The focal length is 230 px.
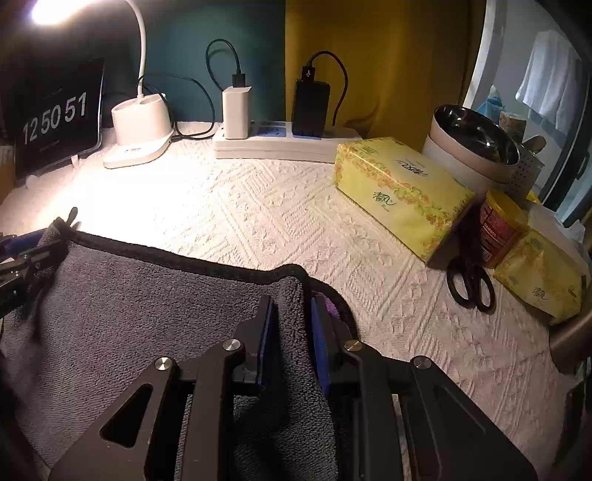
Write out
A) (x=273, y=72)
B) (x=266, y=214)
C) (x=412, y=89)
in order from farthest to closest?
(x=273, y=72) → (x=412, y=89) → (x=266, y=214)

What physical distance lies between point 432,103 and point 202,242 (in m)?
0.328

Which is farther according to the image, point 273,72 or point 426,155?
point 273,72

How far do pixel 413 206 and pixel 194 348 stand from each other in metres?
0.174

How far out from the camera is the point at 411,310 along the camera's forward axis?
5.50 inches

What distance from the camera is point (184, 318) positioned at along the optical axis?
11.6 centimetres

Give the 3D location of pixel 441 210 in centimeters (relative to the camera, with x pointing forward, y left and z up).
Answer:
(14.0, -10.8, 2.3)

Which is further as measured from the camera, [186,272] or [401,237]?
[401,237]

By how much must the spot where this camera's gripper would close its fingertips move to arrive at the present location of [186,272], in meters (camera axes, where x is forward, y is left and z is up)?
(0.010, 0.072, 0.016)

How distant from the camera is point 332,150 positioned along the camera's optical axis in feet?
0.840

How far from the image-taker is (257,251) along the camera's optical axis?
0.165m

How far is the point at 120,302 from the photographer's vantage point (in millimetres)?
113

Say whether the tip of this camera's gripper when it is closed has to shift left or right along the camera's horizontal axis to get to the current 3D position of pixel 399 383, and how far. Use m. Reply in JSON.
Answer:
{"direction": "right", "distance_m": 0.034}

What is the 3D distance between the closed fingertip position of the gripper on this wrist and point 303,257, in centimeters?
4.4

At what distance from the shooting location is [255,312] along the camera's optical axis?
125mm

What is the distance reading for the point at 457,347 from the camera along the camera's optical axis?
0.391 feet

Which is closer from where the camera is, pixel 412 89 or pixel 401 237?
pixel 401 237

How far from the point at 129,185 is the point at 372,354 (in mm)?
272

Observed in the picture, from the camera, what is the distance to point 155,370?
5.7 centimetres

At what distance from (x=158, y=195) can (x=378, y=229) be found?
0.699 feet

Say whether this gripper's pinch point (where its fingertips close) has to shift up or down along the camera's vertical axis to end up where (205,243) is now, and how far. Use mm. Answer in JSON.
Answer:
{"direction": "up", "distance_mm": 35}

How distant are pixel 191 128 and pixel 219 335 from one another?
314mm

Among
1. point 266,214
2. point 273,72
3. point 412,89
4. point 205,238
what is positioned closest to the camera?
point 205,238

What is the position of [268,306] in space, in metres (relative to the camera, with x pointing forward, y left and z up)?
(0.103, 0.011, -0.030)

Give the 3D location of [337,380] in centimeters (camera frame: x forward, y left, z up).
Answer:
(6.2, -1.4, -4.4)

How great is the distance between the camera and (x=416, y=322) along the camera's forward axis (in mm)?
134

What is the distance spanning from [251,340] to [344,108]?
31.1cm
